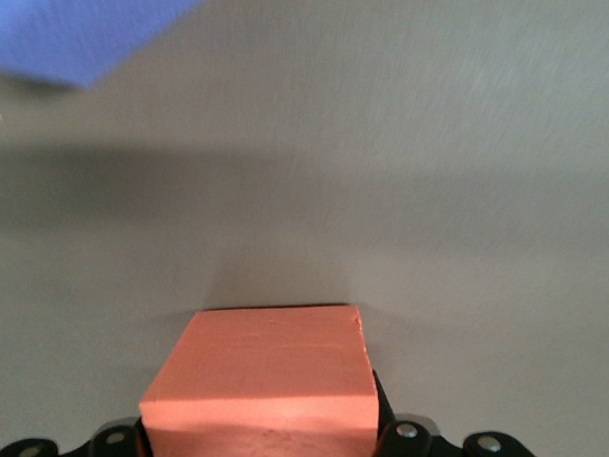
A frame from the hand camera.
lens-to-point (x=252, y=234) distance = 16.1 cm
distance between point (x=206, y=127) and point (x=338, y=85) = 4.8 cm
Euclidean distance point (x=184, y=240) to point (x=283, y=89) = 6.5 cm
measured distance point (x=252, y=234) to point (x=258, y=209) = 1.0 cm
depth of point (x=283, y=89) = 15.0 cm
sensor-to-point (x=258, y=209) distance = 15.9 cm
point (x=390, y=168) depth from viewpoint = 15.7 cm
